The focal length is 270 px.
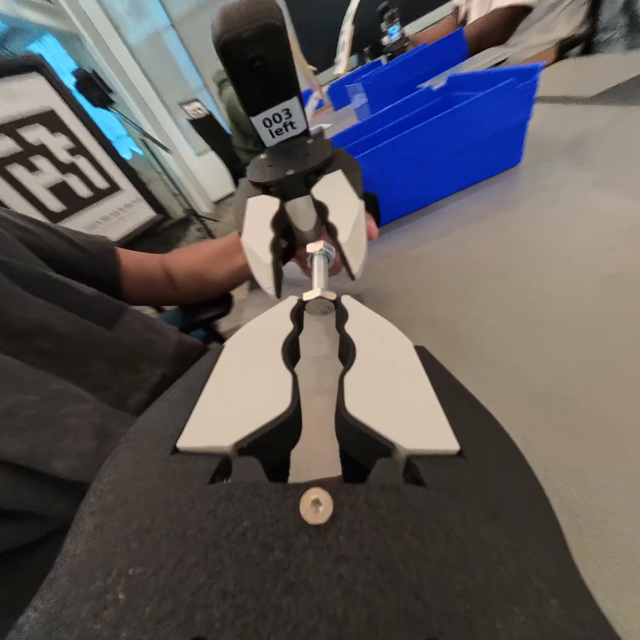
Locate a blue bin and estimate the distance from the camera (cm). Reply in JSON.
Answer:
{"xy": [433, 145], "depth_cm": 32.6}

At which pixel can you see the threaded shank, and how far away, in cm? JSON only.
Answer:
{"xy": [318, 273], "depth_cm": 14.5}

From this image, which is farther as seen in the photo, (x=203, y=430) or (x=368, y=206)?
(x=368, y=206)

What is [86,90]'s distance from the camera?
104.92 inches

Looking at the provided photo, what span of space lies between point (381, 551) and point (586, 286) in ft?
0.85

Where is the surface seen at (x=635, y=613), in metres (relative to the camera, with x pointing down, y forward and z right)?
(0.112, 0.103, 0.121)

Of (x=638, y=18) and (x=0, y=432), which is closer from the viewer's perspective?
(x=0, y=432)

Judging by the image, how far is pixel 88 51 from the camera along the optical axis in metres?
3.40

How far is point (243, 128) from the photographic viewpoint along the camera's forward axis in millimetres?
1833

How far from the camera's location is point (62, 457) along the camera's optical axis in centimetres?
19.1

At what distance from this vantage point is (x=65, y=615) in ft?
0.12

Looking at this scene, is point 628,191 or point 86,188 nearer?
point 628,191

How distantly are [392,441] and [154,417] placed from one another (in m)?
0.06

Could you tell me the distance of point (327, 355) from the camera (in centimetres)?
26.1

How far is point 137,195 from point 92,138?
4.44 inches

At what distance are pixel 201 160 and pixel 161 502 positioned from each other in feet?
18.32

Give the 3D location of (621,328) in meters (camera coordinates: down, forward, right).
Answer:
(0.005, 0.174, 0.196)

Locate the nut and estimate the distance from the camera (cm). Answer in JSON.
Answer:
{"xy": [320, 248], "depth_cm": 15.1}

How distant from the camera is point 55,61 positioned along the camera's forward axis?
3274mm

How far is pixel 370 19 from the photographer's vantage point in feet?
9.21
